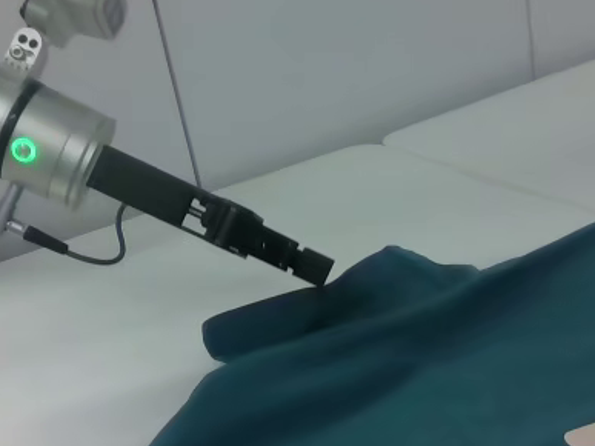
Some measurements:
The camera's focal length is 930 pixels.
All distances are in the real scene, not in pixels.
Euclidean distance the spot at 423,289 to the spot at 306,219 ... 20.7 cm
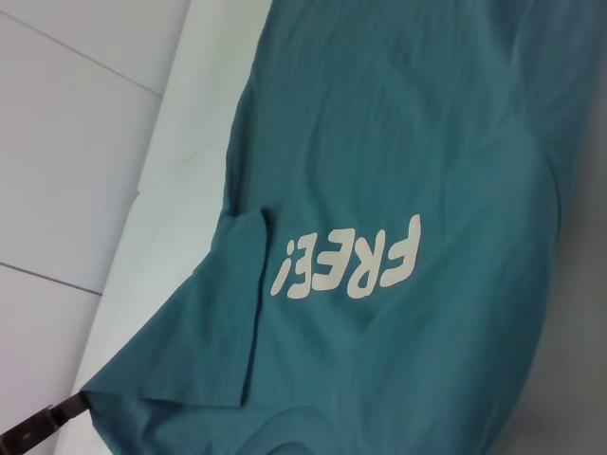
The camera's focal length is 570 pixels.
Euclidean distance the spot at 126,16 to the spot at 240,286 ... 77.4 cm
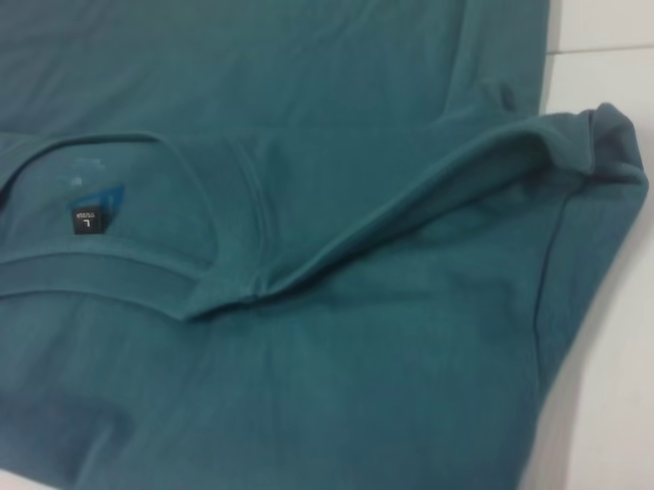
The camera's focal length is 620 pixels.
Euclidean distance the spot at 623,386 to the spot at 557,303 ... 3.6 cm
